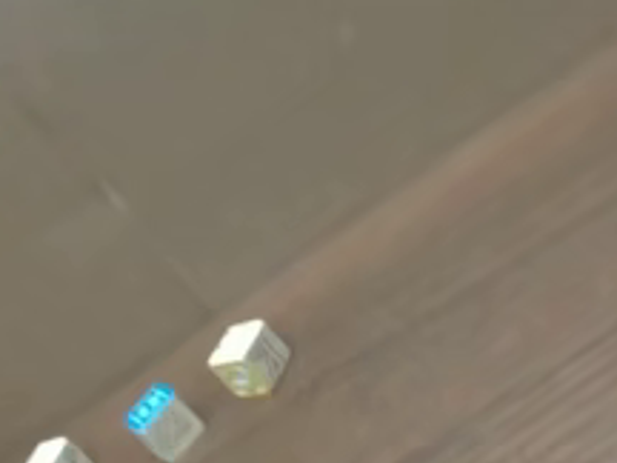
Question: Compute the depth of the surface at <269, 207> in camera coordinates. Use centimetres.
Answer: around 63.7 cm

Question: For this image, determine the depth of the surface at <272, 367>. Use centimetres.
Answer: around 52.8 cm

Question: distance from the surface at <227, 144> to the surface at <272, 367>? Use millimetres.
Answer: around 165 mm

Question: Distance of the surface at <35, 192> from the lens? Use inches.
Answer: around 24.5 in

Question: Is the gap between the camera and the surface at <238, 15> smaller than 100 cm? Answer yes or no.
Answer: yes

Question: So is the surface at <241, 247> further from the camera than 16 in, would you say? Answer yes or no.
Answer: yes

